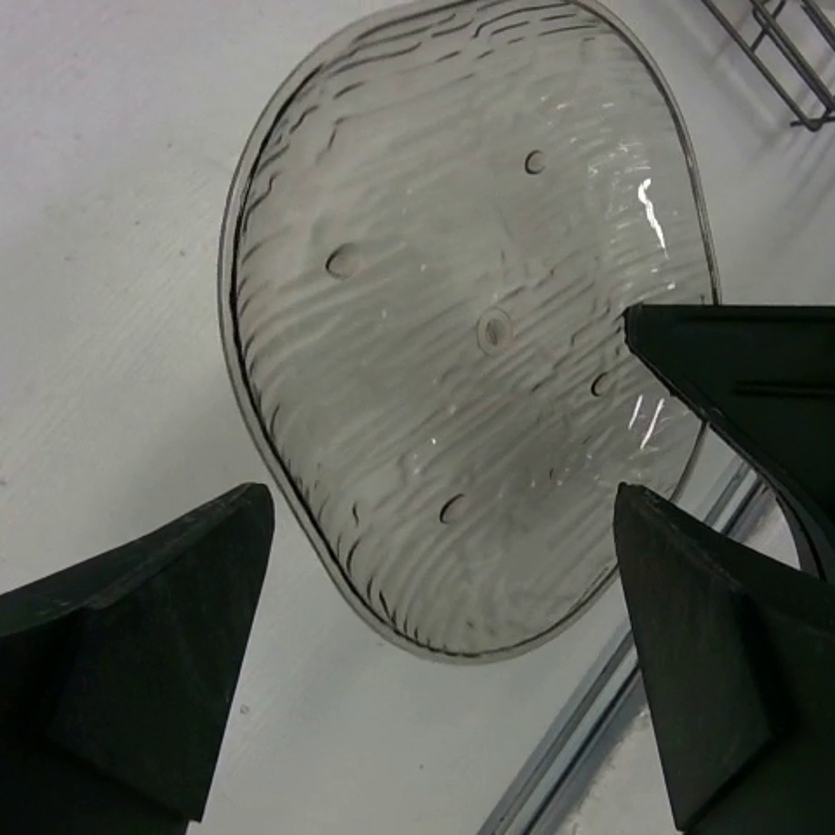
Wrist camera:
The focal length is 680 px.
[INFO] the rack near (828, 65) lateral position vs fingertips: Right by 226 mm
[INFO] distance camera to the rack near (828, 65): 408 mm
